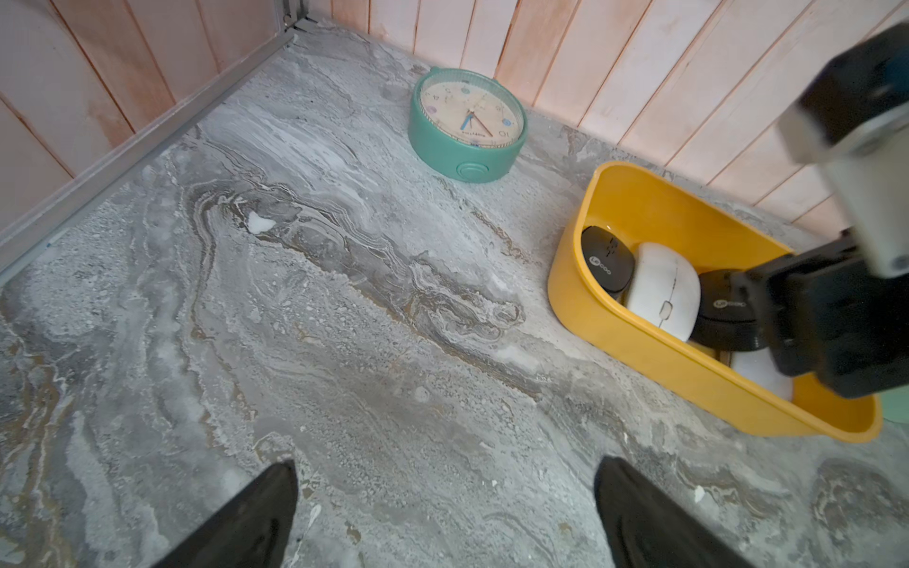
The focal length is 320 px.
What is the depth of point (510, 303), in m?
0.268
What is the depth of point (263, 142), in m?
0.289
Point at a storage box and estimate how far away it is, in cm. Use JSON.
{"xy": [632, 204], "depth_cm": 31.1}
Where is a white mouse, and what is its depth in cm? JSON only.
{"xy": [664, 290], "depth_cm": 27.0}
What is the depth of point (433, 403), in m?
0.217
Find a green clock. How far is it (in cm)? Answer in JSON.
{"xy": [468, 119], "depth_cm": 32.3}
